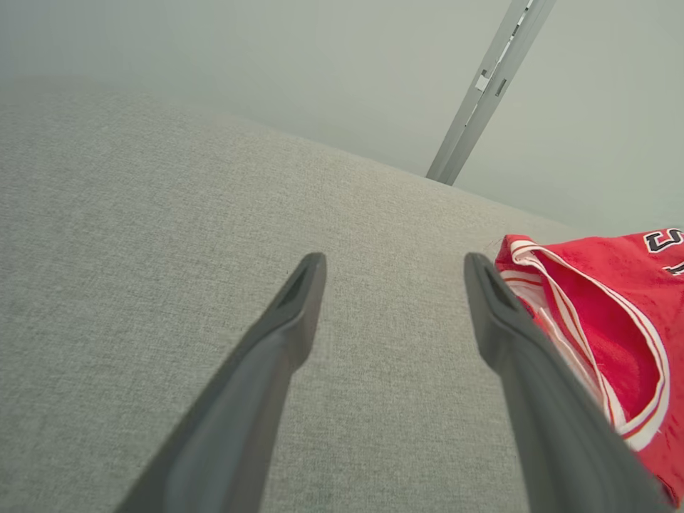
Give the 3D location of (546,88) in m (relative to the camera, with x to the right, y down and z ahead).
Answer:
(0.424, -0.350, 0.662)

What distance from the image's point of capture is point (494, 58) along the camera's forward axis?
2.088 feet

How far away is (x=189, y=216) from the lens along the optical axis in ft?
0.851

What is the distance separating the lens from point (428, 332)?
240 millimetres

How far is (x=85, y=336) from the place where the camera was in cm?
18.0

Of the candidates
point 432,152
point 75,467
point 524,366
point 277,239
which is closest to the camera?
point 524,366

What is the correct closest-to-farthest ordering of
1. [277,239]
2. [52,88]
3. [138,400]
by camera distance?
[138,400]
[277,239]
[52,88]

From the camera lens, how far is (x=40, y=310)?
183 mm

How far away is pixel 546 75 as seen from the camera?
25.50 inches

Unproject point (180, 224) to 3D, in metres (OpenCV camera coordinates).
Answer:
(-0.111, -0.023, 0.251)

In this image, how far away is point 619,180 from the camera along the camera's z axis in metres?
0.768

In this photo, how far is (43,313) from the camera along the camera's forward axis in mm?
182

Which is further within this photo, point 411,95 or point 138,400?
point 411,95

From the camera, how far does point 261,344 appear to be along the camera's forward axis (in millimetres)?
75

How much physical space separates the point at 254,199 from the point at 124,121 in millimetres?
163

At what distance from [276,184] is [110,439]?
22.2 centimetres

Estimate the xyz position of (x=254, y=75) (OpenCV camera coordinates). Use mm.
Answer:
(-165, -345, 664)

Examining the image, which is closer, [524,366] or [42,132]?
[524,366]

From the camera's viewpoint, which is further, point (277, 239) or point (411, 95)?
point (411, 95)

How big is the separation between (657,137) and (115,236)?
102.3cm

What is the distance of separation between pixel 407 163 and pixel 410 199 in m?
0.418

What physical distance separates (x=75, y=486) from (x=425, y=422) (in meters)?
0.160

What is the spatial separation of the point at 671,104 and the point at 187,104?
0.947 m
